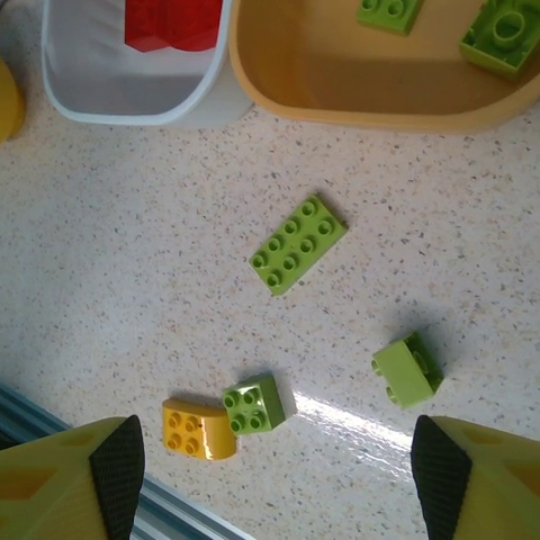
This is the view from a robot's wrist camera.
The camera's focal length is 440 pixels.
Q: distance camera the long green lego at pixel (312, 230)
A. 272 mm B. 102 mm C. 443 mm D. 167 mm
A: A.
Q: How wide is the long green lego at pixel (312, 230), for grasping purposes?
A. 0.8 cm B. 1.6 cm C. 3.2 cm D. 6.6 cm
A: C.
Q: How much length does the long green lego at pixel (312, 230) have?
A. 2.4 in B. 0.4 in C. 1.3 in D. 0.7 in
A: A.
